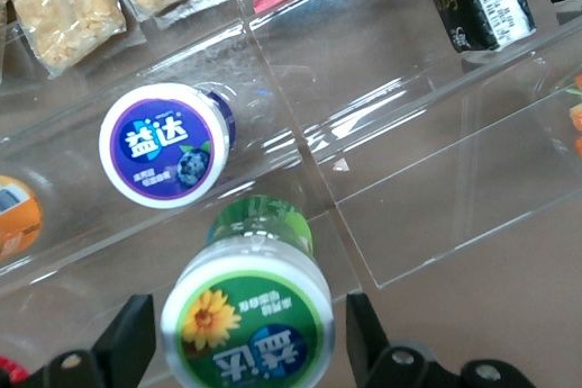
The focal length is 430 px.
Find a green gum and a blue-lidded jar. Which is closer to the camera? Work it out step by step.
Green gum: pixel (247, 323), depth ~ 13.1 cm
Blue-lidded jar: pixel (166, 144), depth ~ 18.6 cm
Compare the depths: 13.1 < 18.6
Closer: green gum
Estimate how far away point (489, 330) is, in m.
0.384
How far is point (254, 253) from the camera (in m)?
0.133
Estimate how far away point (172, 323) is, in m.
0.132
